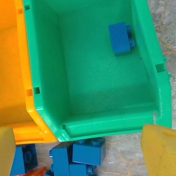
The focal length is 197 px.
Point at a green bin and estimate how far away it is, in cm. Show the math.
Location: (115, 121)
Opposite edges: (30, 54), (155, 33)
Span in the image = sqrt((155 - 30)**2 + (54 - 33)**2) = 127 px
Physical span ~ 11.8 cm
Depth = focal length * physical span / span in the image = 197 * 11.8 / 127 = 18.3 cm
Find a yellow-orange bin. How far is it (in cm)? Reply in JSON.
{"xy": [5, 91], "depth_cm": 28.7}
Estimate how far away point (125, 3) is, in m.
0.25
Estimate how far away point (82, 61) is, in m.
0.26
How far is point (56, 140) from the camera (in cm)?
22.2
